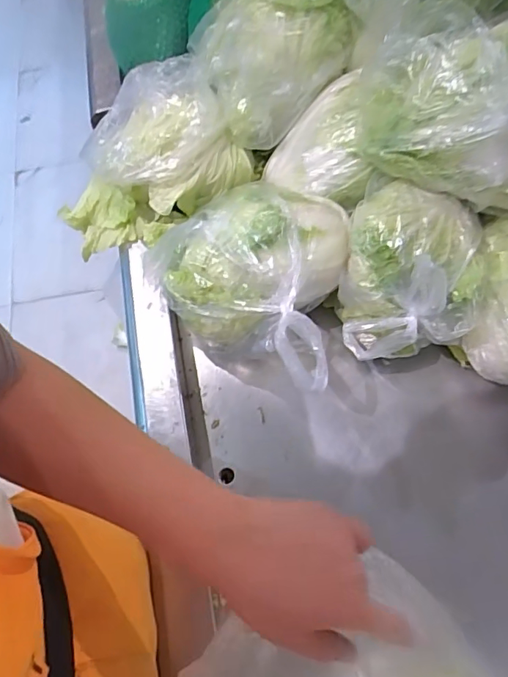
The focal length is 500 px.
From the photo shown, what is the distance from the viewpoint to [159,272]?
1.926 feet

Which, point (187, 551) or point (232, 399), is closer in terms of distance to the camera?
point (187, 551)

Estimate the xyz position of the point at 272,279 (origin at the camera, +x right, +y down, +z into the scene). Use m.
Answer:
(0.020, -0.064, 0.536)

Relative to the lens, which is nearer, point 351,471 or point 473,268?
point 473,268

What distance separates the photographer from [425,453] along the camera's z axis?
559 mm

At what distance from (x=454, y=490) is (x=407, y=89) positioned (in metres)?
0.42

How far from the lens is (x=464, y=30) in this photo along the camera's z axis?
18.53 inches

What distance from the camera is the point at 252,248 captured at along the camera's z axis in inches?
20.94

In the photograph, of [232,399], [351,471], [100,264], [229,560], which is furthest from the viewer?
[100,264]

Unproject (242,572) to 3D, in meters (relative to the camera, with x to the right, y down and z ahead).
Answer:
(-0.007, 0.144, 0.307)

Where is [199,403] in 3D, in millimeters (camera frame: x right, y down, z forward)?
(-70, 82, 624)

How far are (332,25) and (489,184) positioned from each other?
30.4cm

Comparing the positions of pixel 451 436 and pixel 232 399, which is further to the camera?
pixel 232 399

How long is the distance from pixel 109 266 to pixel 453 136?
1704 mm

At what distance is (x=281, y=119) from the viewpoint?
611 millimetres

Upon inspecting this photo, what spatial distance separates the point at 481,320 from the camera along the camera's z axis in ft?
1.67

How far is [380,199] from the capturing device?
20.56 inches

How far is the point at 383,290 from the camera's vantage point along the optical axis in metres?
0.50

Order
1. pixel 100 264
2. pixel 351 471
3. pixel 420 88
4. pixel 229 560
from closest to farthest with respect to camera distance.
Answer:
pixel 229 560
pixel 420 88
pixel 351 471
pixel 100 264

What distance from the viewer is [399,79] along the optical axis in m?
0.48

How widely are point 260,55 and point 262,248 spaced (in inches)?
9.23

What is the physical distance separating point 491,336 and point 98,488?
15.70 inches

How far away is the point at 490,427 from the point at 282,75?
0.47 metres
